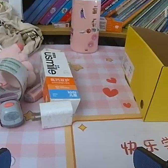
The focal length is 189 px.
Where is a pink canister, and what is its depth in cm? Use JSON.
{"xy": [85, 25], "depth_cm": 49.4}
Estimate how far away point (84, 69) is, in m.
0.477
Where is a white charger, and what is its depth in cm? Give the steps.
Position in the image: (56, 114)
Opposite edges: (40, 116), (72, 111)
Apparent span = sqrt((72 - 40)**2 + (116 - 111)**2) = 32 px
Actual span ~ 5.2 cm
Distance = focal length * actual span / apparent span = 189 * 5.2 / 32 = 30.7 cm
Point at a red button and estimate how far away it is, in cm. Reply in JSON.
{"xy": [9, 105], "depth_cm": 29.7}
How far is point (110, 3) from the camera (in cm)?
59.7
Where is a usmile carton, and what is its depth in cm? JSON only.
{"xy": [58, 78], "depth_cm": 34.3}
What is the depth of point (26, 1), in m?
0.590
